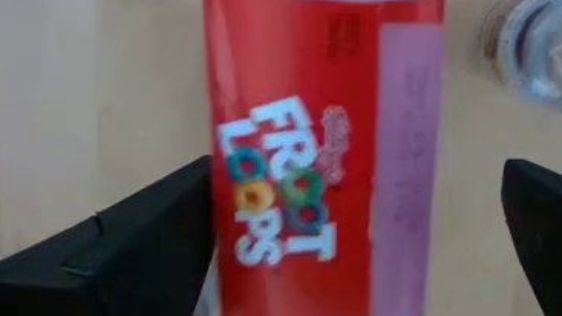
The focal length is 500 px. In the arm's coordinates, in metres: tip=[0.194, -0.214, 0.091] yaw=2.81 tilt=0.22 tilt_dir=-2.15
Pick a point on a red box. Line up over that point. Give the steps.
Red box: pixel (322, 23)
Spot straight below the gripper: (361, 178)
Offset right in the picture ≈ -0.010 m
Offset up in the picture ≈ 0.035 m
Picture right, in the arm's axes = (cos(yaw), sin(yaw)) = (cos(2.81), sin(2.81)) = (-0.946, 0.326)
Picture up, in the arm's axes = (-sin(yaw), cos(yaw)) = (-0.326, -0.946)
Move = offset right × picture right + offset up × picture up = -0.010 × (-0.946, 0.326) + 0.035 × (-0.326, -0.946) = (-0.002, -0.036) m
Target = tip + move = (0.194, -0.214) + (-0.002, -0.036) = (0.192, -0.250) m
Distance to move = √((-0.002)² + (-0.036)²) = 0.036 m
Lined up to begin with (within 0.02 m)? 0.036 ≥ 0.02, so no
